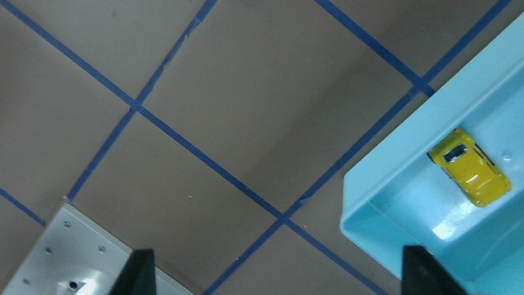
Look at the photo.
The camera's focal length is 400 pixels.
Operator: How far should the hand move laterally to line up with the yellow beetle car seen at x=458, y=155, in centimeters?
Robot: Right by 21.5 centimeters.
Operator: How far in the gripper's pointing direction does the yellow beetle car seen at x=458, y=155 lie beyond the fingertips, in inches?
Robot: Roughly 10.7 inches.
